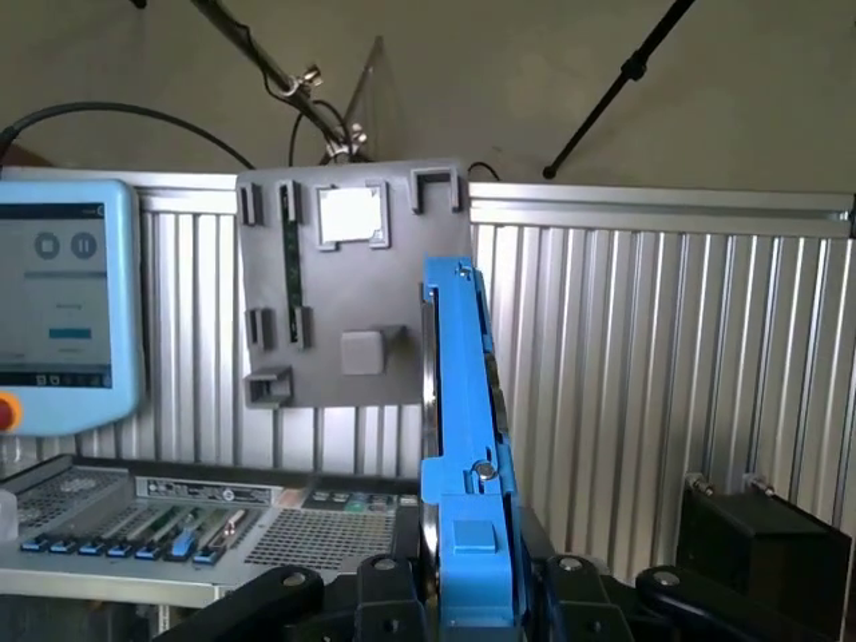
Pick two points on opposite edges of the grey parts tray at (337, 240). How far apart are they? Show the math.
Actual size ≈ 21.5 cm
Opposite edges: (352, 165), (361, 404)
Apparent size = sqrt((361 - 352)^2 + (404 - 165)^2) = 239 px
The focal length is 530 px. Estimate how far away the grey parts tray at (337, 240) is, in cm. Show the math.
Distance = focal length * actual size / apparent size = 530 * 21.5 / 239 = 47.7 cm
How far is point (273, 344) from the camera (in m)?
0.48
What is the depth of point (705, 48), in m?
1.23
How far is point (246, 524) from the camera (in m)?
0.42
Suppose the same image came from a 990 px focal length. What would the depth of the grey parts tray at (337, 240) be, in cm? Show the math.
Distance = focal length * actual size / apparent size = 990 * 21.5 / 239 = 89.1 cm
